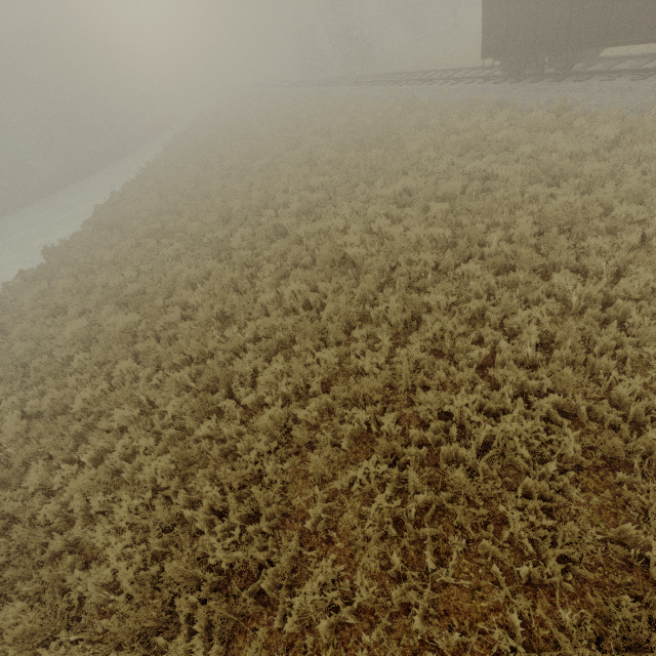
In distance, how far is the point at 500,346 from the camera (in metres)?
5.66

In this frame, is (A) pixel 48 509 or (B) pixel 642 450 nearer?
(B) pixel 642 450

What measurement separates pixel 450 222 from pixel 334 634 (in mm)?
8216

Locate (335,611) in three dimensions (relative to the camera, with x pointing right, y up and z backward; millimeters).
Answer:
(93, -3416, -3953)

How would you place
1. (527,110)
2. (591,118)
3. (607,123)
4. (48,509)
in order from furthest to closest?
(527,110) → (591,118) → (607,123) → (48,509)

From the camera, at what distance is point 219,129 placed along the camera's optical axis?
31953 mm

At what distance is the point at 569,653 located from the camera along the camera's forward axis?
10.00ft

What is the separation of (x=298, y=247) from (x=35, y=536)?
27.2 ft

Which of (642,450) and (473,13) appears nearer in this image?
(642,450)

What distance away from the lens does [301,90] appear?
34.4 metres

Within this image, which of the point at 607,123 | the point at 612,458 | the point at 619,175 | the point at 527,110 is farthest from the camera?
the point at 527,110

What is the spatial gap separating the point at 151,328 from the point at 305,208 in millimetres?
6461

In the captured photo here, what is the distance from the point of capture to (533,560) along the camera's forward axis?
3537mm

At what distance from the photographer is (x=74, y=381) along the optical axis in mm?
8047

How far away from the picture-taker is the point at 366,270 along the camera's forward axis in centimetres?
830

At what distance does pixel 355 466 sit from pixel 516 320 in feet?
12.1

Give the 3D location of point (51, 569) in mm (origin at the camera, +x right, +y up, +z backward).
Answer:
(-4129, -3608, -4902)

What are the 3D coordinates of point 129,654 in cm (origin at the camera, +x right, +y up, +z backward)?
(-242, -398, -400)

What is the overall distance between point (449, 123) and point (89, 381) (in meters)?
15.6

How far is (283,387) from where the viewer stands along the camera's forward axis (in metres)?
6.18

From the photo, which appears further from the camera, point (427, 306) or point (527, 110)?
point (527, 110)

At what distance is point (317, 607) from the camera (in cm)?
398
